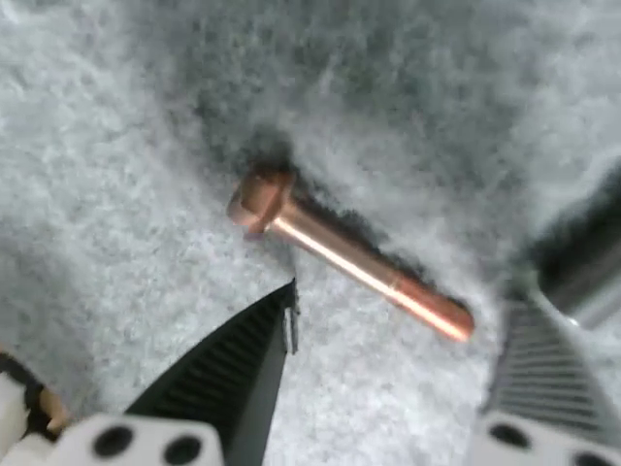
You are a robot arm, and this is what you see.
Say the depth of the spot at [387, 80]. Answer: About 11.1 cm
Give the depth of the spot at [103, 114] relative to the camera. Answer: About 12.2 cm
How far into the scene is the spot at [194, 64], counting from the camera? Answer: About 11.4 cm
